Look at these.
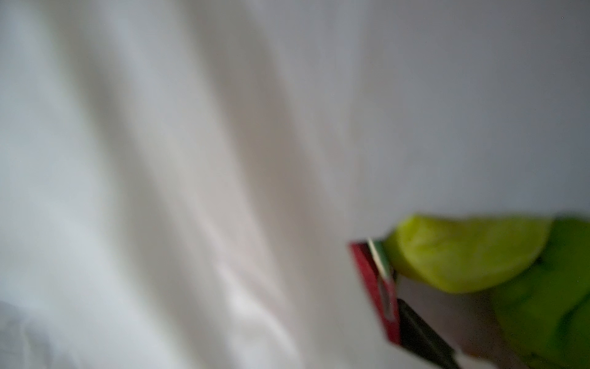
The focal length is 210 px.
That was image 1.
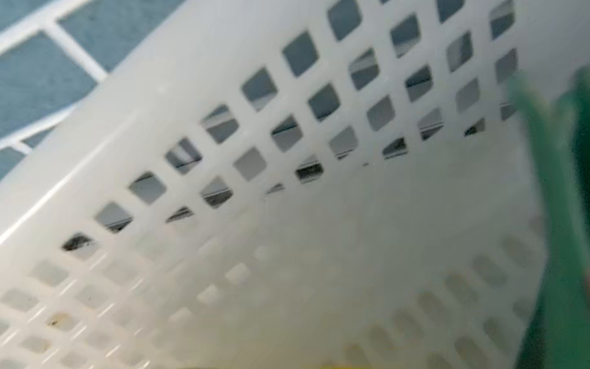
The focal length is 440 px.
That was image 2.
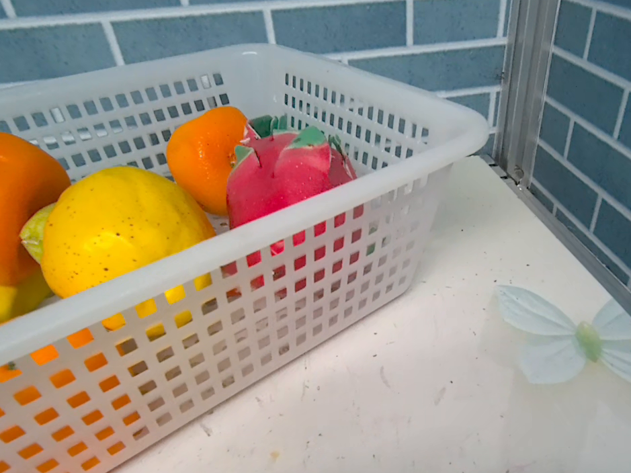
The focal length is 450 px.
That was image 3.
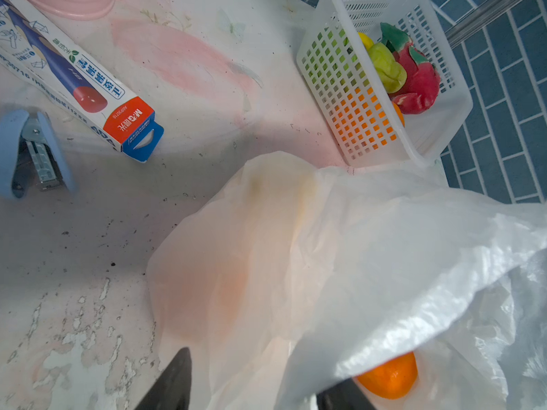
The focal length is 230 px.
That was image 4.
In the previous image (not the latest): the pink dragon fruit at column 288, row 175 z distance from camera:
0.253 metres.
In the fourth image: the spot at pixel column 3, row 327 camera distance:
0.138 metres.
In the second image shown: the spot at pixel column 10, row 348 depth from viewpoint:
0.097 metres.
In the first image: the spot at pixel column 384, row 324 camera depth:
0.080 metres.
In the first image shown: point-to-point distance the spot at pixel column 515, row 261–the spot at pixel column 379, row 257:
0.064 metres.
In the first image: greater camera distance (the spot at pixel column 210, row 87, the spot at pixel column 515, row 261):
The spot at pixel column 210, row 87.
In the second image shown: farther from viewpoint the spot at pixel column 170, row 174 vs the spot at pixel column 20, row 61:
The spot at pixel column 20, row 61.
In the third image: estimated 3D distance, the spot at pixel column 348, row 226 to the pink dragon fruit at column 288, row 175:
0.055 metres.
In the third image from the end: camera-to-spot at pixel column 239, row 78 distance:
0.095 metres.
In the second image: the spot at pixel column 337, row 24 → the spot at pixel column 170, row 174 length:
0.050 metres.
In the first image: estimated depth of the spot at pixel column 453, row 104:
0.131 metres.
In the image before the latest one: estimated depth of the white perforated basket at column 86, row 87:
0.358 metres.
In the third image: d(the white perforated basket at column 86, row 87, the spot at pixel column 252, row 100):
0.116 metres.
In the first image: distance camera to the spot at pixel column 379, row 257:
0.105 metres.
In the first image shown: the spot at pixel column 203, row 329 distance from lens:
0.160 metres.
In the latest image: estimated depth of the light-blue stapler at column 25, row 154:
0.160 metres.
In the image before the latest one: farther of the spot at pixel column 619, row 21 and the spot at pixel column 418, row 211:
The spot at pixel column 619, row 21.
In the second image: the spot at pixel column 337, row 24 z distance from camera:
0.109 metres.
